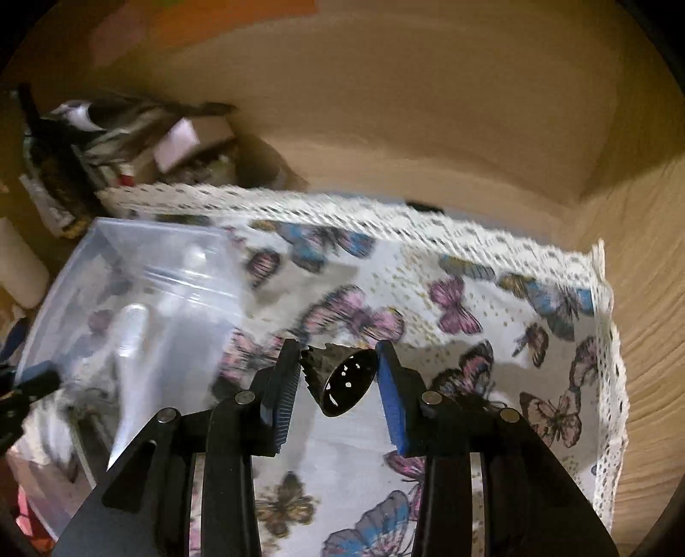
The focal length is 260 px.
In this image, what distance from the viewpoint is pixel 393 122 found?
9.06 inches

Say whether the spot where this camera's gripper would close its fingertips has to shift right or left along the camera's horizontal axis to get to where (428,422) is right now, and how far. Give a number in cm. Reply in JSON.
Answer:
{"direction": "right", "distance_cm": 2.7}

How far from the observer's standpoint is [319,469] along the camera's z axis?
0.133 meters

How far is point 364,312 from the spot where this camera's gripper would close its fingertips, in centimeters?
7.2

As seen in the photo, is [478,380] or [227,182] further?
[227,182]

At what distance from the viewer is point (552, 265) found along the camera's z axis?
0.638ft

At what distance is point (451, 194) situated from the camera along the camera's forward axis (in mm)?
273

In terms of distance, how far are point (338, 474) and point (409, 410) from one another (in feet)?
0.330

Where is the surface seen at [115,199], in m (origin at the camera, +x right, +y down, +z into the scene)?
(-0.292, -0.113, 0.247)

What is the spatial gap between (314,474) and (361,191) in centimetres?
29.1

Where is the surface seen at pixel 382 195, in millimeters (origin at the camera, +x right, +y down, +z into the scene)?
(56, -107, 303)

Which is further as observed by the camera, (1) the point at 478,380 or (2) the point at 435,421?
(1) the point at 478,380

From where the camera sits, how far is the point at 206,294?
0.680ft

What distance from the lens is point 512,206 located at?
0.253 metres

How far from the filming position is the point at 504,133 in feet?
0.640

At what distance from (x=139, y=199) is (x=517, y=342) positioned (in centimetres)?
41.9

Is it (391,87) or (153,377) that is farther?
(391,87)

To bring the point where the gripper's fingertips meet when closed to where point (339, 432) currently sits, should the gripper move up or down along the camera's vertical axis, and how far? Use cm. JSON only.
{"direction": "down", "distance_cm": 5.6}

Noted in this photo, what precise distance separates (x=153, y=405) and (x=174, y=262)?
4.74 inches

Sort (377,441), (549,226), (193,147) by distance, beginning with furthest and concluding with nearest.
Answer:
(549,226)
(193,147)
(377,441)

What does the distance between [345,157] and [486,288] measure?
0.670 feet

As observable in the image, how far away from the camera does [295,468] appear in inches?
5.24

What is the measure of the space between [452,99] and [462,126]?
3.1cm

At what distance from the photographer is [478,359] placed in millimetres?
169

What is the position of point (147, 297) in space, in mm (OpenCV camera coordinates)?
(-180, 12, 207)

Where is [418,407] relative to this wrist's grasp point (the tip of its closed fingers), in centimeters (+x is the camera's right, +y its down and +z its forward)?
(2.4, 0.1, -5.7)

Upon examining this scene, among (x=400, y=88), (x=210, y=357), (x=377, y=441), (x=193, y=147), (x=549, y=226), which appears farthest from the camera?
(x=549, y=226)
